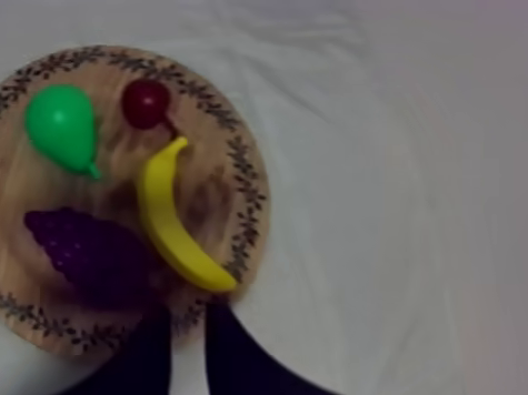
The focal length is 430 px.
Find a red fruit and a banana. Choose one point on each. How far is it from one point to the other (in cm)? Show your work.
Red fruit: at (145, 103), depth ≈ 37.4 cm
Banana: at (172, 226), depth ≈ 36.2 cm
Offset in the image plane ≈ 11.2 cm
Depth offset = 37.4 - 36.2 = 1.2 cm
Total distance = √(offset in the image plane² + depth offset²) = √(11.2² + 1.2²) = 11.3 cm
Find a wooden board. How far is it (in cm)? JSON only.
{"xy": [116, 178], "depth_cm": 39.1}
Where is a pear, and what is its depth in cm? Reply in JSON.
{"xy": [61, 125], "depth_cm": 33.6}
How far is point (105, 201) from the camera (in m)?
0.384
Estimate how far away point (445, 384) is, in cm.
44.6
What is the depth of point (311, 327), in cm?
41.3
